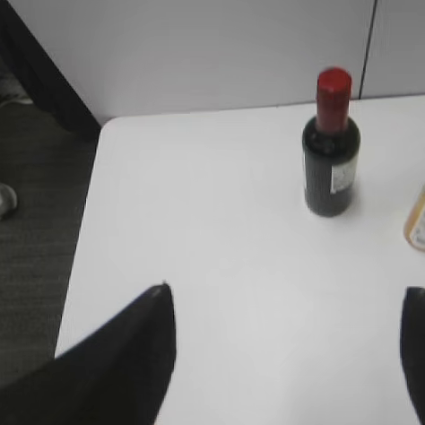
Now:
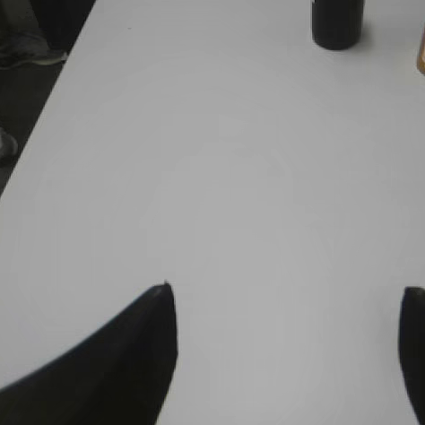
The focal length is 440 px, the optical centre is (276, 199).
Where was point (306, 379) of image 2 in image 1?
out of view
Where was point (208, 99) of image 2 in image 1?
[218, 288]
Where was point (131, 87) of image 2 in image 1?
[145, 276]
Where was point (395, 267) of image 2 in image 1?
out of view
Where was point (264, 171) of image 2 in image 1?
[278, 374]
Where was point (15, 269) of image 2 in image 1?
out of view
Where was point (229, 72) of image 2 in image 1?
[232, 251]
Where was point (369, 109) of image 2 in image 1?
[364, 292]
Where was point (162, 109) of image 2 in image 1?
[178, 303]
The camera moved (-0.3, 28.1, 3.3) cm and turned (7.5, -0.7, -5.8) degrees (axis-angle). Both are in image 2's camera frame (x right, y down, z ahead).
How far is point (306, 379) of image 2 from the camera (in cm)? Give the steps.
In image 1: out of view, so can't triangulate
Estimated depth ≈ 31.5 cm
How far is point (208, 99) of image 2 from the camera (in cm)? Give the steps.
In image 1: (218, 288)
Lens distortion: small
With the camera's turn undone = (218, 288) rotated by (-7.5, 0.7, 5.8) degrees = (210, 343)
Disparity in y = 343 − 99 = 244 px
Pixels from centre = 343 − 199 = 144 px
Depth = (focal length × move down − pixels from centre × move ahead) ÷ disparity = (440 × 28.1 − 144 × 3.3) ÷ 244 = (12364 − 475.2) ÷ 244 = 11888.8 ÷ 244 = 48.7 cm
